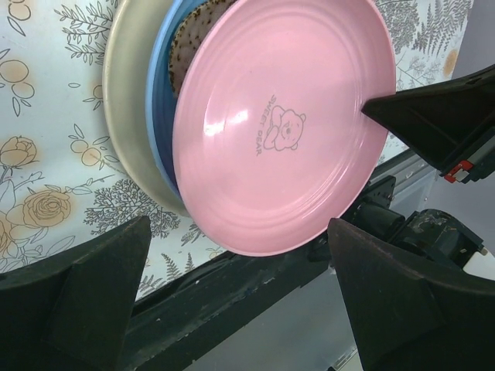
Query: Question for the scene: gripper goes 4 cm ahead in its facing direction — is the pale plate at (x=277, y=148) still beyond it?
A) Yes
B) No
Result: A) Yes
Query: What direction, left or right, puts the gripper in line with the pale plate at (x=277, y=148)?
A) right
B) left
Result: A) right
